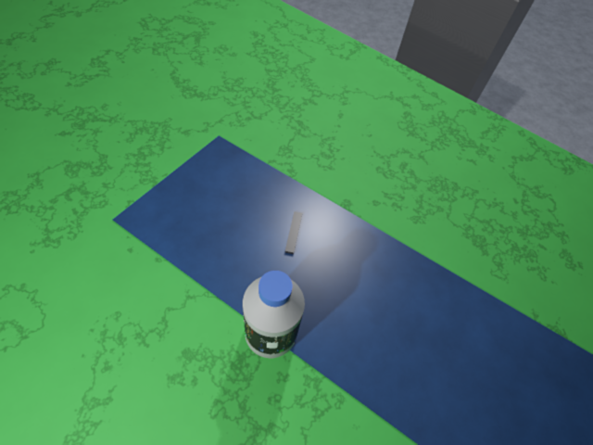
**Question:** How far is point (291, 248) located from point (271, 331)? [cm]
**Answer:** ~16 cm

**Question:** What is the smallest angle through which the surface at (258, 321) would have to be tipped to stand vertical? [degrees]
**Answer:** ~34 deg

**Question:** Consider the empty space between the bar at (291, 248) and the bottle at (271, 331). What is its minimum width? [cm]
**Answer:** ~8 cm

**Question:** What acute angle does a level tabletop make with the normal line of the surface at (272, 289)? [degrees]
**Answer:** ~90 deg

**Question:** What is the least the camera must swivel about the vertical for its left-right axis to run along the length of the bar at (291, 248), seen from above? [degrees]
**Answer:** ~80 deg

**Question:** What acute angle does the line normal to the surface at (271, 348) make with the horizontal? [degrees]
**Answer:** ~0 deg

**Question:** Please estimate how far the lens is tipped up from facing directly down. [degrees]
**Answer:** ~35 deg

